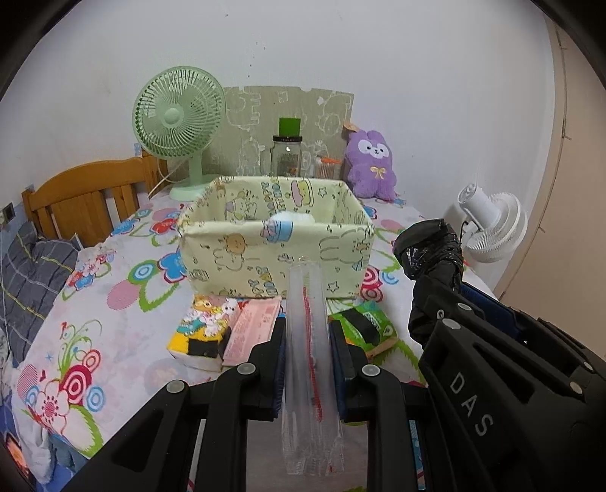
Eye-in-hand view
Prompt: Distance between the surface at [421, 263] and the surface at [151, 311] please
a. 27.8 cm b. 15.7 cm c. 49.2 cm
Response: a. 27.8 cm

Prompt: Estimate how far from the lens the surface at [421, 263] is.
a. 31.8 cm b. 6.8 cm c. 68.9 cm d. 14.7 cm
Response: d. 14.7 cm

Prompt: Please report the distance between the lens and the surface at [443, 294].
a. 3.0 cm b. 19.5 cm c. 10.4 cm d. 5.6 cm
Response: c. 10.4 cm

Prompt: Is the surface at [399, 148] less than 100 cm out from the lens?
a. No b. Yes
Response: b. Yes

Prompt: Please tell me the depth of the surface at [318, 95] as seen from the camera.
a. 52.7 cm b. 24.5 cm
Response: a. 52.7 cm

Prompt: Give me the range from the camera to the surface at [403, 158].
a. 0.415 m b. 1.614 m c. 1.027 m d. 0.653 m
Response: d. 0.653 m

